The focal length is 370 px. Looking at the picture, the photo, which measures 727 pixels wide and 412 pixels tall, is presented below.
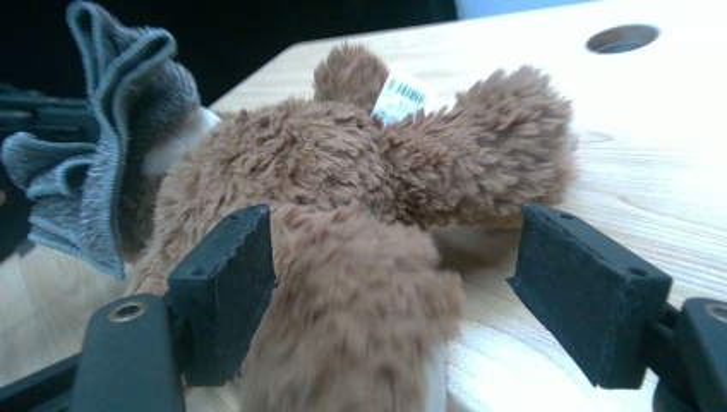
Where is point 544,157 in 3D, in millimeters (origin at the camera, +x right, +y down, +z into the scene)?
(83, -22, 170)

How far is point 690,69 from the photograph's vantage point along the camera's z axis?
24.9 centimetres

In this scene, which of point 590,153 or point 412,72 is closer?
point 590,153

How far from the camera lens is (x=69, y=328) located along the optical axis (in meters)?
0.31

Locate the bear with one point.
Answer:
[343, 284]

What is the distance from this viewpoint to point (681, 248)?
0.549 ft

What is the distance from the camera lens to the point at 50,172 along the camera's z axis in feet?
0.70

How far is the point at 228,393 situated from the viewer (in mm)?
203

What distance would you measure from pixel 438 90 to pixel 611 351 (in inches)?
13.19

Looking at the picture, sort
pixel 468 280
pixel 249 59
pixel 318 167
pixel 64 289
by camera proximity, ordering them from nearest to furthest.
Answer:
pixel 318 167 → pixel 468 280 → pixel 64 289 → pixel 249 59

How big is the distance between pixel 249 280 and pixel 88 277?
378 mm

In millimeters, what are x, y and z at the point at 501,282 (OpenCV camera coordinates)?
(71, 39, 189)

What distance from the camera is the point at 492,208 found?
0.576 ft

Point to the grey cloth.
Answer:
(103, 146)

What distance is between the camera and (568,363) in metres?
0.15

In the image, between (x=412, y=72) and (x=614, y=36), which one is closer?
(x=614, y=36)

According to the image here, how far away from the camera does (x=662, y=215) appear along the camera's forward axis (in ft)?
0.60

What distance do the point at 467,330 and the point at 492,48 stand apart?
1.030 ft

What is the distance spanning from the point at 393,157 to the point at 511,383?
4.33 inches
